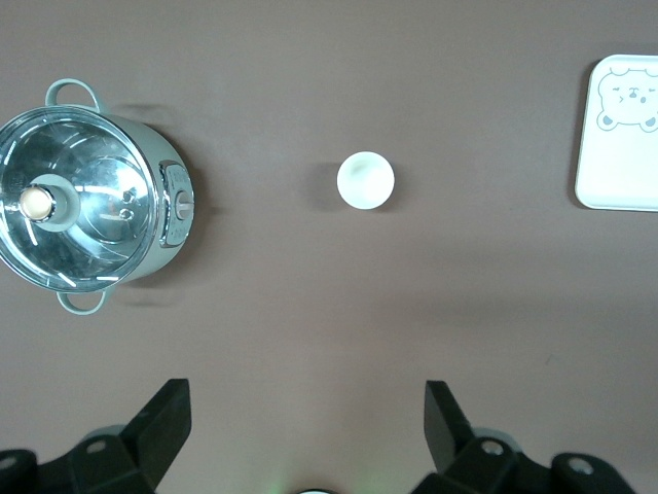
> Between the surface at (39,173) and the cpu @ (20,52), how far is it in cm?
I can't spot any cpu.
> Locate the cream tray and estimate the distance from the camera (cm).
(621,145), 59cm
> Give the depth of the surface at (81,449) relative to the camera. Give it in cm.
I'd say 10cm.
